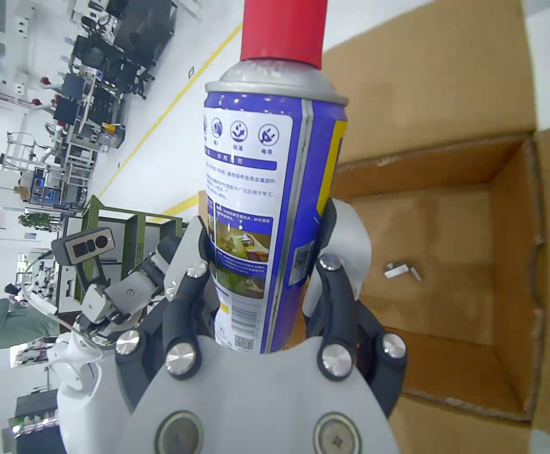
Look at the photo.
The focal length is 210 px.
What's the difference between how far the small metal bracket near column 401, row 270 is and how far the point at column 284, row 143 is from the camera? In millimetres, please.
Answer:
230mm.
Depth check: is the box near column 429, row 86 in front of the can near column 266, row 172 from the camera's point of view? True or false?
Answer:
False.
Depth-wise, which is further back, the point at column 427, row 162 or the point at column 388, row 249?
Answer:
The point at column 388, row 249.
